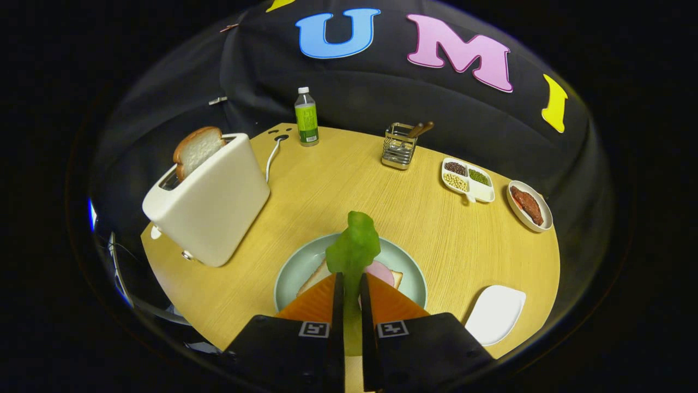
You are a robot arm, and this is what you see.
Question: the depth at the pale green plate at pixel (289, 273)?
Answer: It's about 221 mm away.

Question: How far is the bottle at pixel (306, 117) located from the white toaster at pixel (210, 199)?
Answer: That's roughly 383 mm.

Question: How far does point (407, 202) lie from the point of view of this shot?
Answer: It's roughly 362 mm from the lens.

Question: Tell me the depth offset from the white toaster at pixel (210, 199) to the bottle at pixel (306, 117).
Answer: The gap is 258 mm.

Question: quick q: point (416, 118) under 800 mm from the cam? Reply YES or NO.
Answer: YES

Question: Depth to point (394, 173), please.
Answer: Estimated at 432 mm.

